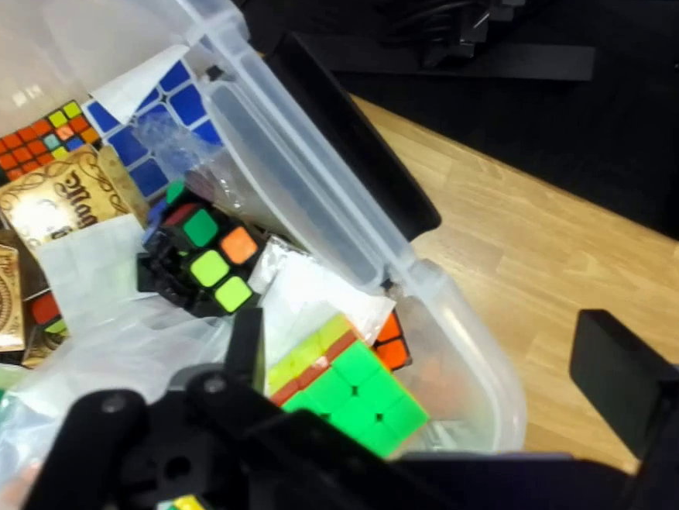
From this vantage point, how far off is the spot at pixel column 517, row 333? Give it in m. Just the number.
0.528
Can you measure the spot at pixel column 574, row 36 to the spot at pixel column 299, row 175? Give it in m. Just the number.
1.199
The spot at pixel column 22, row 410: more than 0.1 meters from the lens or not?
yes
the camera and the spot at pixel column 616, row 365 more than 0.06 meters apart?
yes
I'd like the distance from the camera to the spot at pixel column 69, row 89. Give it in m. Just the number.
0.345
